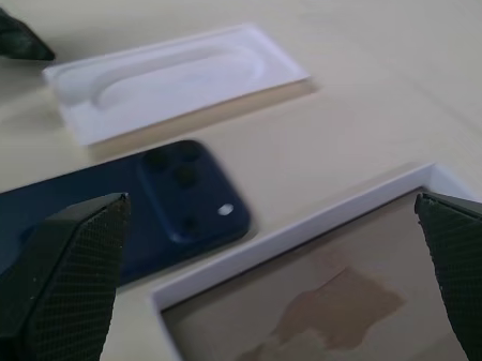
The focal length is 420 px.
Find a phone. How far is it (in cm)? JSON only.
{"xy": [189, 211], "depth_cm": 21.5}
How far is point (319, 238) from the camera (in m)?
0.210
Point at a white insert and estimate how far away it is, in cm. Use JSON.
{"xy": [111, 95], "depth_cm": 29.0}
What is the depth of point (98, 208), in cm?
8.5
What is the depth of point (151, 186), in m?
0.225
